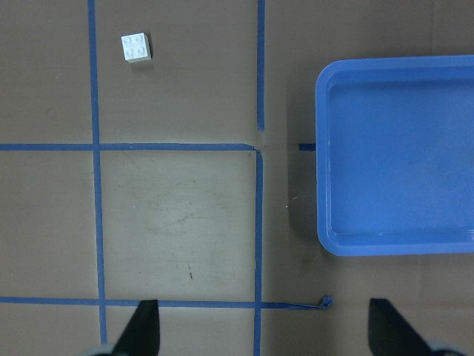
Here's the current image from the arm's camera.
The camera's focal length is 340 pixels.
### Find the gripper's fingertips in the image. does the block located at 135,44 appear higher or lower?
higher

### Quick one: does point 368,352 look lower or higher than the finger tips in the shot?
lower

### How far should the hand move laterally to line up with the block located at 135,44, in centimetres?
left by 15.8cm

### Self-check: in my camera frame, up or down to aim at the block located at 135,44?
up

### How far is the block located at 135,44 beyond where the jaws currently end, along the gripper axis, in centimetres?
34.5cm

